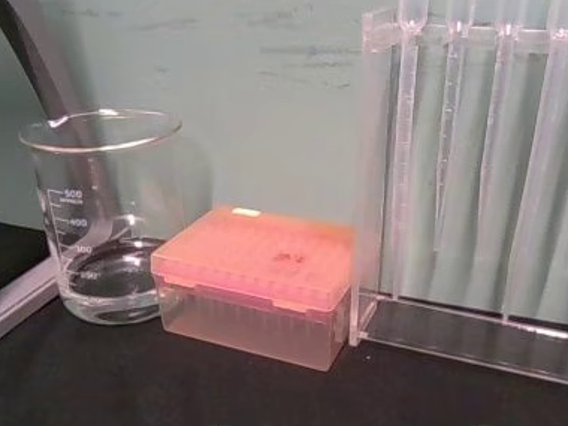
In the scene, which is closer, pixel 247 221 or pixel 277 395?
pixel 277 395

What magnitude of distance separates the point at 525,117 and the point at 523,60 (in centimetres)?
3.1

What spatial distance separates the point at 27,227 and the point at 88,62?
170 millimetres

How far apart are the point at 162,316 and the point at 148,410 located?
7.3 cm

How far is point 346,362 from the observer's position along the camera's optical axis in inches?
13.36

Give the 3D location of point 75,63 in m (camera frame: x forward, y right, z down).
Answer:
(0.441, -0.149, -0.107)

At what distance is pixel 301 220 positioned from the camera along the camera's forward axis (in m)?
0.397

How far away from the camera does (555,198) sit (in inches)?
13.41

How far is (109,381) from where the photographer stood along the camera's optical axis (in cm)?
32.9

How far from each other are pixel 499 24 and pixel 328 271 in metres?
0.158

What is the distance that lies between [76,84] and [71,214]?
0.138m

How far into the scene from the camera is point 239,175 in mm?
422

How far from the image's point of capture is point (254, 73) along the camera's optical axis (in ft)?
1.277

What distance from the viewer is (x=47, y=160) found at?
338 millimetres

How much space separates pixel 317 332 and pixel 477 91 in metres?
0.166

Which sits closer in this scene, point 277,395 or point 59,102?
point 277,395

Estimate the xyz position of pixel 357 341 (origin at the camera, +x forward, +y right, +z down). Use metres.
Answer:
(0.355, 0.045, 0.079)

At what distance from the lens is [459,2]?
0.312m

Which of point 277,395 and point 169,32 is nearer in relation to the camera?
point 277,395

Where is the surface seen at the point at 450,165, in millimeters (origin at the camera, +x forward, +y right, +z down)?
(356, 102, -29)

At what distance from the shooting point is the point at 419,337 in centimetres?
36.0
